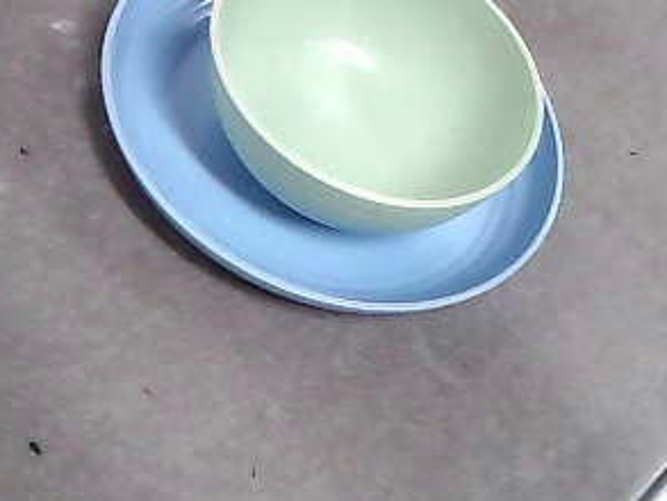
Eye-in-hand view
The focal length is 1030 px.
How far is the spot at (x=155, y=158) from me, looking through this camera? Around 0.406 meters.
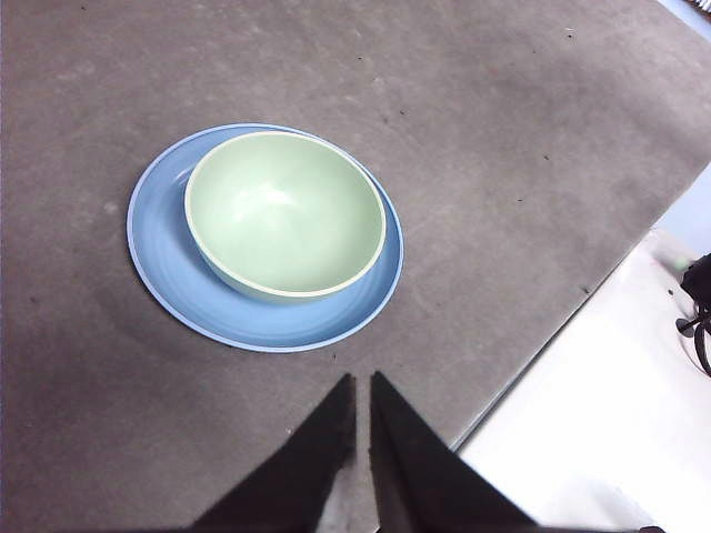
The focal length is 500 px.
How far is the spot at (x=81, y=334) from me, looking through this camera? Around 0.323 meters.
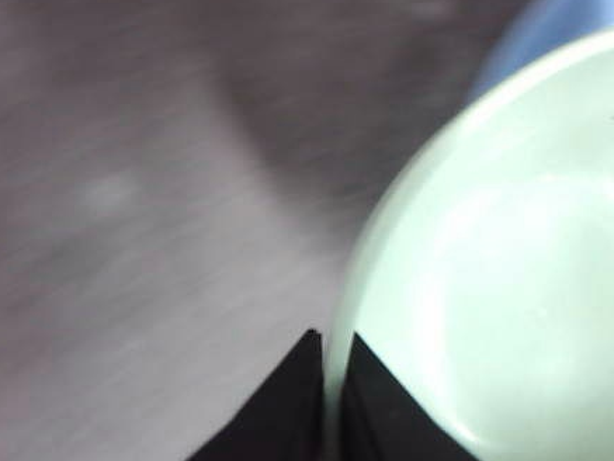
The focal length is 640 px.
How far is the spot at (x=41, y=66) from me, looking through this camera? Around 0.207 meters.
